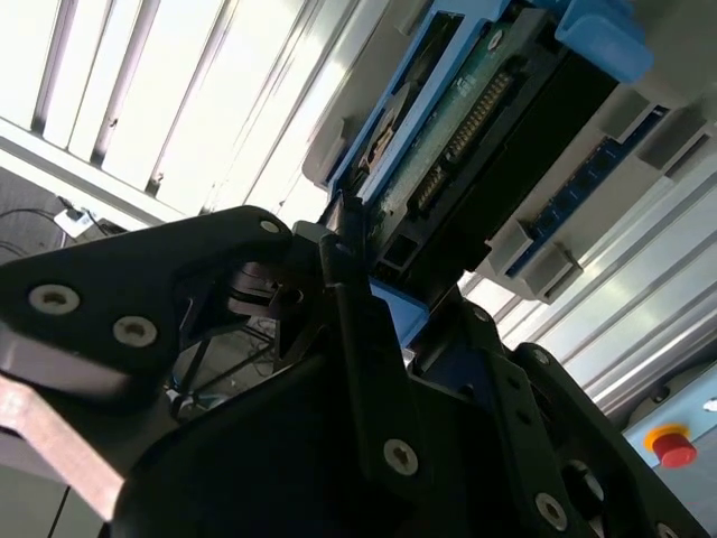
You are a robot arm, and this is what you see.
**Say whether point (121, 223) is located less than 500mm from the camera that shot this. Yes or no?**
Yes

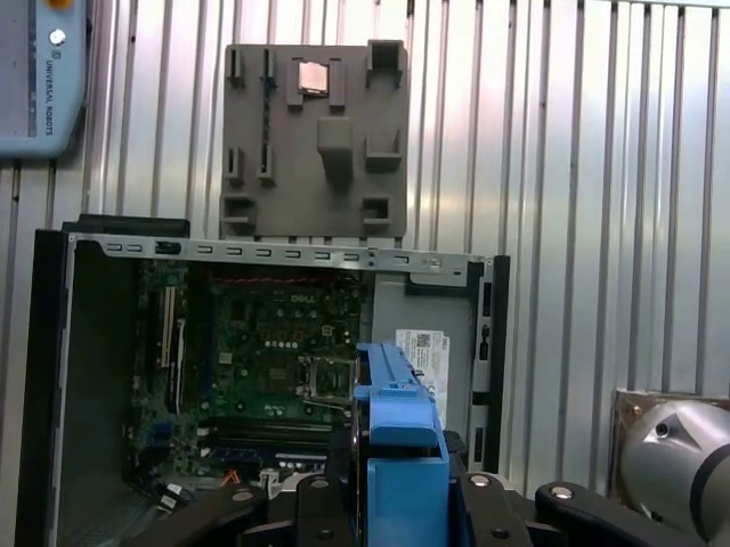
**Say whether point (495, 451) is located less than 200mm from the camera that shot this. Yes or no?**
No

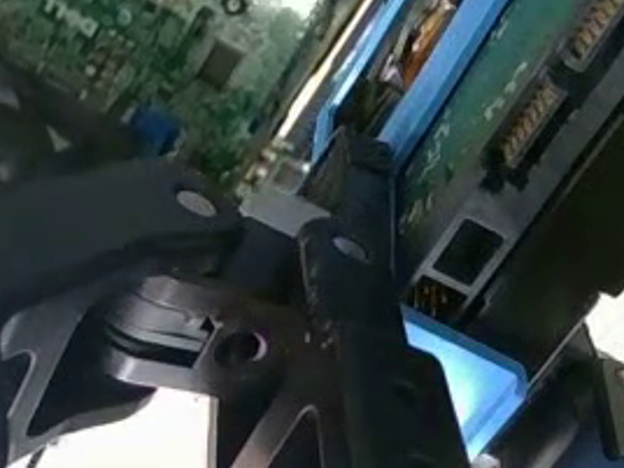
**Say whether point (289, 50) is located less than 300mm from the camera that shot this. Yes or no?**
No

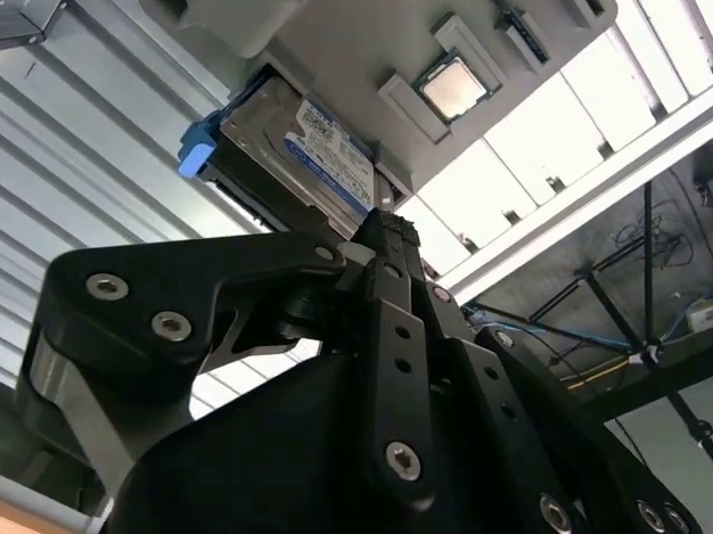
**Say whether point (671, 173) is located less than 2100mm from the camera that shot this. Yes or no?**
Yes

